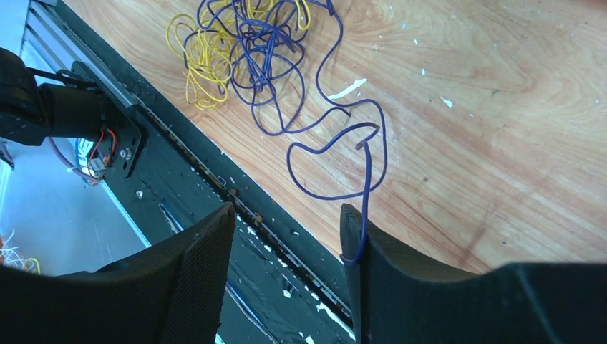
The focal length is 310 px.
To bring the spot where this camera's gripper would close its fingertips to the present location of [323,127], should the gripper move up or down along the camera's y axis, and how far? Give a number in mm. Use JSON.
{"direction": "up", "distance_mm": 53}

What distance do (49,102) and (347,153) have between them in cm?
34.1

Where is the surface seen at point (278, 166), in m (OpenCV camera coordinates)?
(-0.019, -0.003, 0.266)

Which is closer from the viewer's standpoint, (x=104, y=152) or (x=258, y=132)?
(x=258, y=132)

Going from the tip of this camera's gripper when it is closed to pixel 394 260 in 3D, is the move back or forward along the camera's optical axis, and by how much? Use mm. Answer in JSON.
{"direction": "back", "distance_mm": 71}

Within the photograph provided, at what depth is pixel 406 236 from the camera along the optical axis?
0.693 feet

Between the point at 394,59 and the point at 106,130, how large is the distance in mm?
359

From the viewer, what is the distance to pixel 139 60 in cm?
36.6

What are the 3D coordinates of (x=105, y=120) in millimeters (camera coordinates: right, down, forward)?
(-247, -63, 386)

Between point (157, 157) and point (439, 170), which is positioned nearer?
point (439, 170)

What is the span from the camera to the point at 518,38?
17.3 centimetres

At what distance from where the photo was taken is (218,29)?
0.292 metres

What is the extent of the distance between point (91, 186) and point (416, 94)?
0.447 meters

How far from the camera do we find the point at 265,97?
26.9 centimetres

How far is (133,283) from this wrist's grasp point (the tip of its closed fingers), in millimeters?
95

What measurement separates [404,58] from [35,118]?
14.44 inches

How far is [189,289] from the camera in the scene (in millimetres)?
86

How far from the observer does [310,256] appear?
260 mm

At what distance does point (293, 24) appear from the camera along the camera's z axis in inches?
9.88

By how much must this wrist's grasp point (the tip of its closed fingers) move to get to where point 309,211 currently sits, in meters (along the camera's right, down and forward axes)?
(0.013, 0.014, 0.102)

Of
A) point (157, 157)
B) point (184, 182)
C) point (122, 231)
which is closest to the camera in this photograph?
point (184, 182)

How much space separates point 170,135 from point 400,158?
0.275 meters

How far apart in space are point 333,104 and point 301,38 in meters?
0.059

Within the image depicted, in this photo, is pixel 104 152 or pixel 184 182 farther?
pixel 104 152

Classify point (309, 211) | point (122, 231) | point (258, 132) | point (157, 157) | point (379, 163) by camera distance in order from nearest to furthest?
point (379, 163) < point (309, 211) < point (258, 132) < point (157, 157) < point (122, 231)

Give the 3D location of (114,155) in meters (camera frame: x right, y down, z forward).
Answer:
(-0.238, -0.019, 0.390)

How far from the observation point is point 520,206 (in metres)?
0.176
